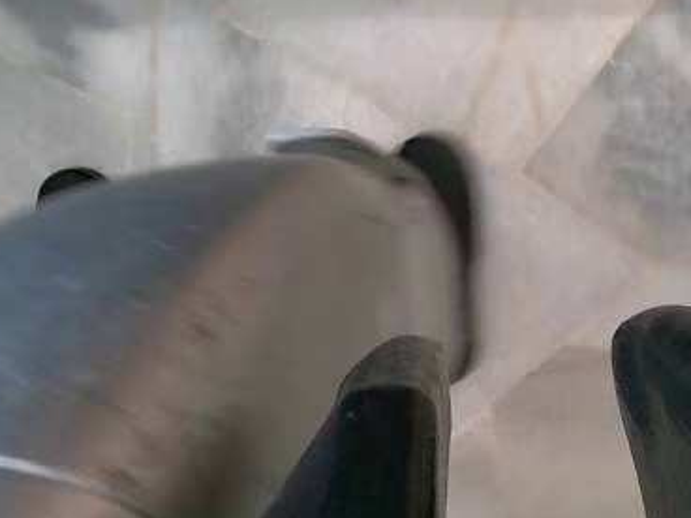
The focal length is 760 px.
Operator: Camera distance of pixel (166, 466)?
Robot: It's about 9.4cm away.
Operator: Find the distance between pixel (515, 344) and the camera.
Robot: 61.1cm, roughly.
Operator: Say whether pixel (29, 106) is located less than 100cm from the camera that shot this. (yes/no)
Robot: yes
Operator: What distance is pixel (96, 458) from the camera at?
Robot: The camera is 9.0cm from pixel (96, 458).
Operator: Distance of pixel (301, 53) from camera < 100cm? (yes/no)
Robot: yes
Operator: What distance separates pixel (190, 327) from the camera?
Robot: Around 11.2cm.
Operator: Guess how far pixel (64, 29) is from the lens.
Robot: 62.5cm from the camera.
